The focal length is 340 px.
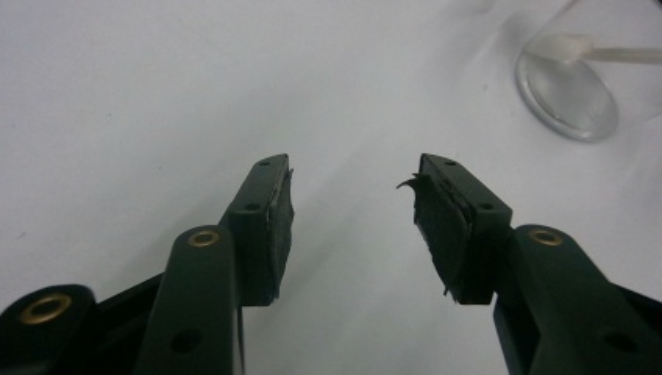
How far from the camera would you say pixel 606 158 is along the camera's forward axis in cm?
20.2

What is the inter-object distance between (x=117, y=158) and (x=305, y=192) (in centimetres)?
8.2

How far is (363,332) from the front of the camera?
13.9 cm

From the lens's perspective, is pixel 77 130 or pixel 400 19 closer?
pixel 77 130

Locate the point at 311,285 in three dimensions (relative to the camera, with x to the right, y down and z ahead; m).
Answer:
(-0.008, 0.041, 0.142)

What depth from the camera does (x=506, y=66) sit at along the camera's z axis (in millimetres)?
212

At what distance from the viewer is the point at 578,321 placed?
5.3 centimetres

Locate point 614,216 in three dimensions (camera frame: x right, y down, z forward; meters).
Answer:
(0.158, 0.016, 0.188)

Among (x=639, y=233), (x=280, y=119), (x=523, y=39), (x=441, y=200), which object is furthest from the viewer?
(x=523, y=39)

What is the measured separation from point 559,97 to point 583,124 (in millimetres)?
21

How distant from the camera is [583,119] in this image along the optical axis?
0.21 meters

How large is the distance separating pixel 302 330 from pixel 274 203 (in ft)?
0.25

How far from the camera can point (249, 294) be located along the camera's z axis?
80mm

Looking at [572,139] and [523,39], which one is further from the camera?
[523,39]

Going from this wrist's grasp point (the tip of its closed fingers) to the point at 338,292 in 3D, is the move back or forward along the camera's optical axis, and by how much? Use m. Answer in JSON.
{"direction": "forward", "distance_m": 0.035}

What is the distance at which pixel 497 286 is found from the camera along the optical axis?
7.8 cm

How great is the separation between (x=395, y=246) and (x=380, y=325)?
0.04 meters

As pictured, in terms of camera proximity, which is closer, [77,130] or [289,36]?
[77,130]

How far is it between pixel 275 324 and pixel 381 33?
167 mm

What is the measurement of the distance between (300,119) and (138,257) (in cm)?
9.3

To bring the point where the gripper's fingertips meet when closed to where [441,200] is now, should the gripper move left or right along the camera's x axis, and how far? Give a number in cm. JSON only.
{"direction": "right", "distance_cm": 2.4}

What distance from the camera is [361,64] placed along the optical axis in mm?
188

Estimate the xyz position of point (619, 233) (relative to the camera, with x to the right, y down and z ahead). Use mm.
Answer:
(158, 25, 184)

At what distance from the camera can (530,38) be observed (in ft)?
0.74

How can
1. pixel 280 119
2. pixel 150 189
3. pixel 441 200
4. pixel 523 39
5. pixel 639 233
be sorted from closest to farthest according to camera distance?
pixel 441 200
pixel 150 189
pixel 280 119
pixel 639 233
pixel 523 39

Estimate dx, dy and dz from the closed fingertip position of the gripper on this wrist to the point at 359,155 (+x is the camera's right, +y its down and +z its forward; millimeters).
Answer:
(10, -11, 61)

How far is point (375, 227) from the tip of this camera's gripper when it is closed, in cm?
5.7
